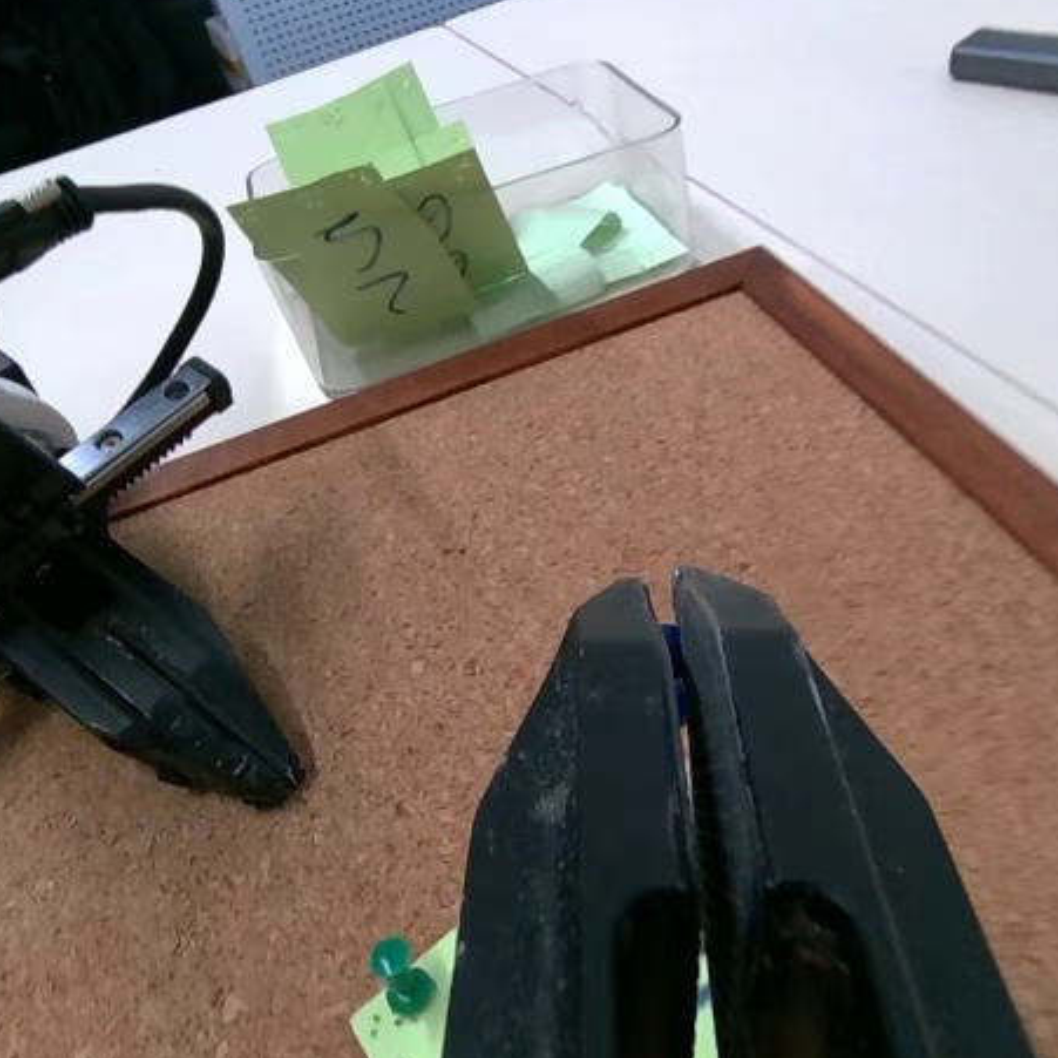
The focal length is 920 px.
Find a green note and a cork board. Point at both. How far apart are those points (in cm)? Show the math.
Green note: pixel (343, 240), depth ≈ 29.3 cm
Cork board: pixel (66, 913), depth ≈ 17.9 cm
Offset in the image plane ≈ 16.8 cm
Depth offset = 29.3 - 17.9 = 11.4 cm
Straight-line distance = sqrt(offset in the image plane^2 + depth offset^2) = sqrt(16.8^2 + 11.4^2) = 20.3 cm
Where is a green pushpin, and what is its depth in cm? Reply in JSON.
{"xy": [411, 988], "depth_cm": 15.1}
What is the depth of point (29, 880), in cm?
18.6
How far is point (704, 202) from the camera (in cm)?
35.4
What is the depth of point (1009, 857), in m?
0.153
